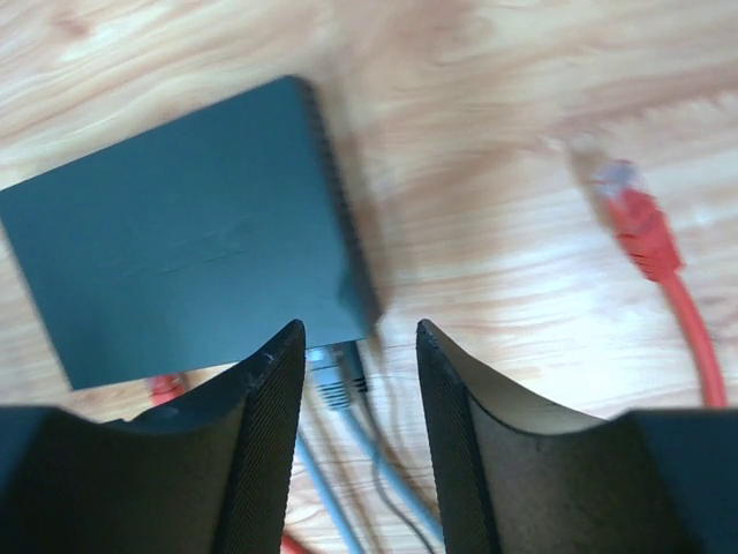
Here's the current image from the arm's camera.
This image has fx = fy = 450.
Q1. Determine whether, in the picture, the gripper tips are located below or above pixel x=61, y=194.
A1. Below.

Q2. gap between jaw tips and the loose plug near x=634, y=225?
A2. Roughly 94 millimetres.

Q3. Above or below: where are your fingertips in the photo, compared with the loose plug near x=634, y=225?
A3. Below.

